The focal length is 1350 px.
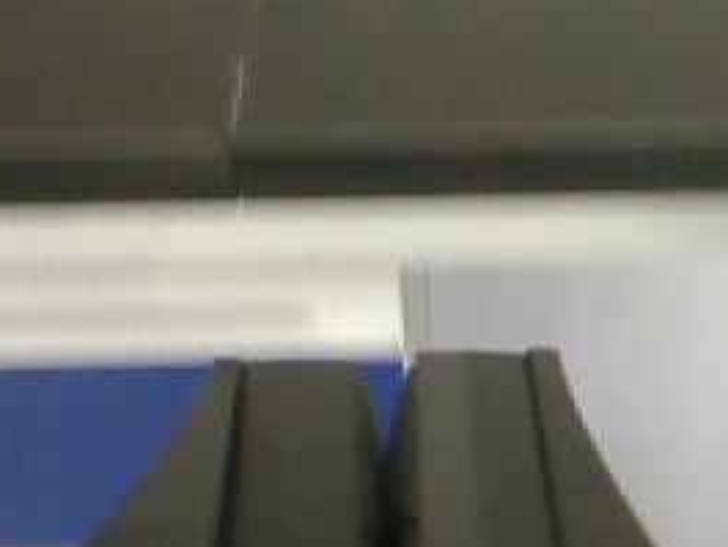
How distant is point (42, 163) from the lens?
0.375 m

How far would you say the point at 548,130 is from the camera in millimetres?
363

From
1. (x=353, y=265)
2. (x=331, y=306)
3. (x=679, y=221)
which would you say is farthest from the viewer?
(x=331, y=306)

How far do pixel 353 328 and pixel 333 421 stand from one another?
0.330m

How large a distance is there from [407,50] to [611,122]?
6.7cm

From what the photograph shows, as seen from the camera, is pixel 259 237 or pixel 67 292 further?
pixel 67 292

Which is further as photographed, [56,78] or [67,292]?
[67,292]

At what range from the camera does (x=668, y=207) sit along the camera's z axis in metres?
0.373

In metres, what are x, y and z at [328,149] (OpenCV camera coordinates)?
(-0.010, -0.034, 0.368)

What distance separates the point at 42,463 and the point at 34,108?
0.538 feet

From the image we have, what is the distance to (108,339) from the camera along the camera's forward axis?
0.453 metres

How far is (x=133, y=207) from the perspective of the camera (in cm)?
38.5

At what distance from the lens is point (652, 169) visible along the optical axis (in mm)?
365

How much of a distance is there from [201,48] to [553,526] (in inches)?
12.54

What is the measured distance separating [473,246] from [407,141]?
0.042 m

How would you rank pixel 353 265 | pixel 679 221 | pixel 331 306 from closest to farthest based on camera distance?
pixel 679 221 → pixel 353 265 → pixel 331 306

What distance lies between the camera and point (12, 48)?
1.334 ft

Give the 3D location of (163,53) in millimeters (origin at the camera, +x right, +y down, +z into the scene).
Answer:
(-60, -65, 400)

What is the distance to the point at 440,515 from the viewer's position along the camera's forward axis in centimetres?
10.0

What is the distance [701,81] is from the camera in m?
0.373

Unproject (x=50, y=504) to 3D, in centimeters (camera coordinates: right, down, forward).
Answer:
(-11.5, 8.4, 51.7)

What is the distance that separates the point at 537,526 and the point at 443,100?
0.929ft

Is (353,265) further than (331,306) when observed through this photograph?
No
